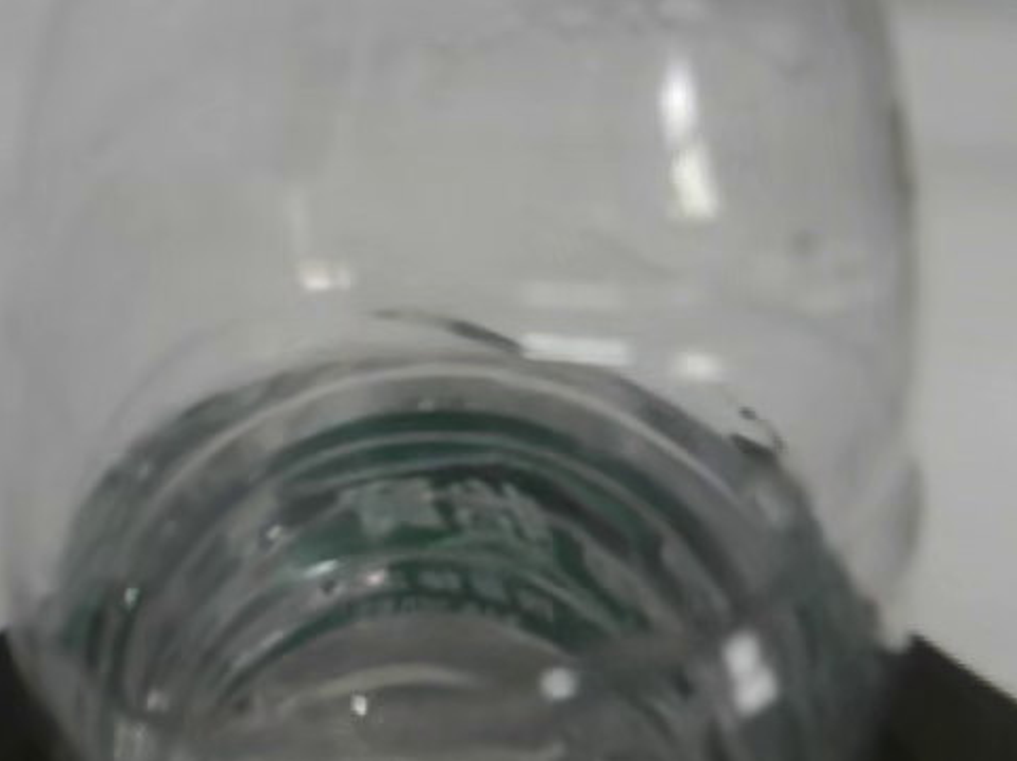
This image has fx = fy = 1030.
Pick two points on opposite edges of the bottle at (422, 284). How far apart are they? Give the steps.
Physical size ≈ 25.5 cm
Endpoints: (13, 284), (910, 284)
Size in the image = 910 − 13 = 897 px
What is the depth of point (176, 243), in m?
0.32
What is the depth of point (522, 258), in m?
0.31
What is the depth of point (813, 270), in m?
0.30
